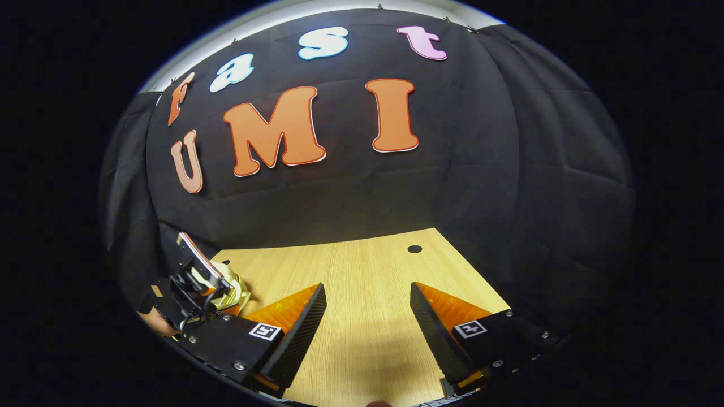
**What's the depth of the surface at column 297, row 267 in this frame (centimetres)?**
about 61.7 cm

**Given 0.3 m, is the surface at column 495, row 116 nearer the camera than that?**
nope

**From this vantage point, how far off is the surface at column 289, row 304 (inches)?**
about 4.1 in

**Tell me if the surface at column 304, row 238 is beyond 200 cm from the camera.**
nope

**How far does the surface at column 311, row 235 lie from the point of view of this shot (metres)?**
about 0.721 m

